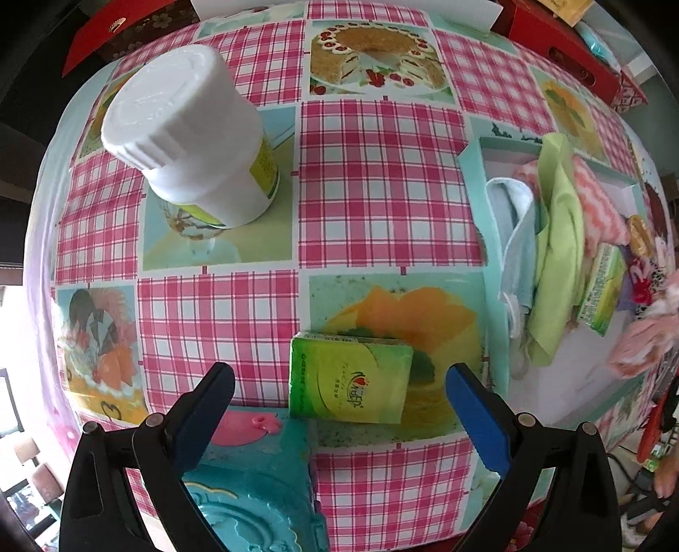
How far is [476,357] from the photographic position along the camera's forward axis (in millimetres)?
150

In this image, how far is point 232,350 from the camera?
14.8 centimetres

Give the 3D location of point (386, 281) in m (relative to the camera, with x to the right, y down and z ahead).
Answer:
(0.028, -0.006, 0.149)

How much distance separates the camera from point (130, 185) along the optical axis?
142 mm

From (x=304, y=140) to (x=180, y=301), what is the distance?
0.434ft

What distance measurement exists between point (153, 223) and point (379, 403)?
0.19 metres

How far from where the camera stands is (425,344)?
0.15 meters

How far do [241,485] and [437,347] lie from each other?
5.09 inches

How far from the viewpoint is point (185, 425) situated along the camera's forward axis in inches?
2.55

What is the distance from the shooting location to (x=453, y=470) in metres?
0.15

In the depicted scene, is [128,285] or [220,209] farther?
[128,285]

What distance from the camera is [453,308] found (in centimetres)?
14.9

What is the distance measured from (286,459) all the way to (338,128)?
0.620 feet

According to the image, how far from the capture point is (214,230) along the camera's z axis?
0.485 feet

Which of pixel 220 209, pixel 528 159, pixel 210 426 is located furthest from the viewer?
pixel 528 159

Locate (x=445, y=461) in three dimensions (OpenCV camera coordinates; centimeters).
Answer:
(7.9, 12.5, 15.1)

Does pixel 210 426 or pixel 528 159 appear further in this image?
pixel 528 159

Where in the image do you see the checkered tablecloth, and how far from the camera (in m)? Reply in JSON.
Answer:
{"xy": [382, 178], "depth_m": 0.149}
